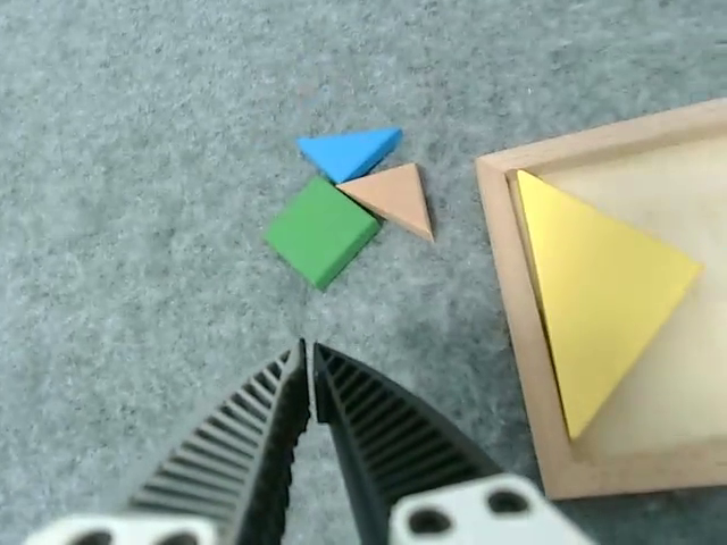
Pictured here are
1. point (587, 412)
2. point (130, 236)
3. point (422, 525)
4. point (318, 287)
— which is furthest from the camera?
point (130, 236)

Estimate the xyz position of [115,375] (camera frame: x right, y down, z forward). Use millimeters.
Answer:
(-102, 42, 214)

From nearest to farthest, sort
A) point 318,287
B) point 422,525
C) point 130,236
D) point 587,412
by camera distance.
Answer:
point 422,525 < point 587,412 < point 318,287 < point 130,236

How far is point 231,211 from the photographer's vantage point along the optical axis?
230 millimetres

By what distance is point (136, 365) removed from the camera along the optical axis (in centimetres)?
21.3

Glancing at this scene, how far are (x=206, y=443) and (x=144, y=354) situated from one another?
0.455ft

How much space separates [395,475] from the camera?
8.4 cm

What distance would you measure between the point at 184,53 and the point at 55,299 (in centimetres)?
14.5

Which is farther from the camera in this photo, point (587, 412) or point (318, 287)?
point (318, 287)

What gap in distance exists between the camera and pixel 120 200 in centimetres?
25.1

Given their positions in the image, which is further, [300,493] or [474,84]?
[474,84]

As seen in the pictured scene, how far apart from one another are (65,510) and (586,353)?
0.199 m

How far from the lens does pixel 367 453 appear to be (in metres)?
0.090

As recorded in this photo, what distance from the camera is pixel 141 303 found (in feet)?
0.735

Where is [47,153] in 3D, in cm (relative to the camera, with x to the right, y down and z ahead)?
(-17.0, -6.6, 27.8)

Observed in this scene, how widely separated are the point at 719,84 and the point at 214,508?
222mm

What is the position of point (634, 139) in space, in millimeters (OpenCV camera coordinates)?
(96, -48, 182)

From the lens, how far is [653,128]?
0.595 feet

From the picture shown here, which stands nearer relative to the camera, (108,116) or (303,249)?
(303,249)

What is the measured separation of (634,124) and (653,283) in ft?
0.200

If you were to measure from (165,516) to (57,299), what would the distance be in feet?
0.652

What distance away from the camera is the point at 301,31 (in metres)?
0.263

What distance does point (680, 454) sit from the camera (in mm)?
150
